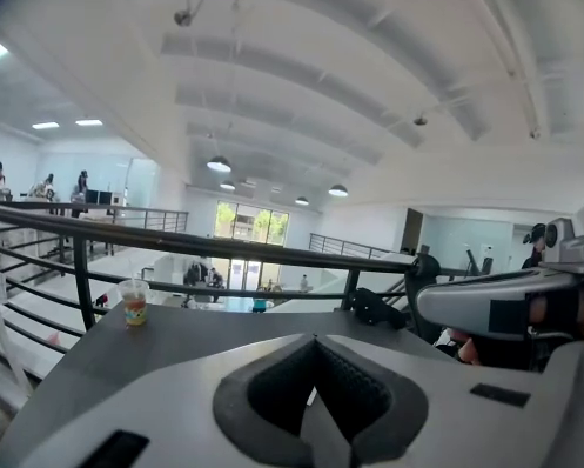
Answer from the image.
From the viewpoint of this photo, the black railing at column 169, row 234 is 675mm away.
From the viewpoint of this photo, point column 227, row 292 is 790mm away.
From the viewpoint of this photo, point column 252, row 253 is 778mm away.
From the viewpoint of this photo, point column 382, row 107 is 2930mm away.
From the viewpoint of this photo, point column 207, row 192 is 6550mm away.
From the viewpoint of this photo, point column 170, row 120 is 3667mm away.
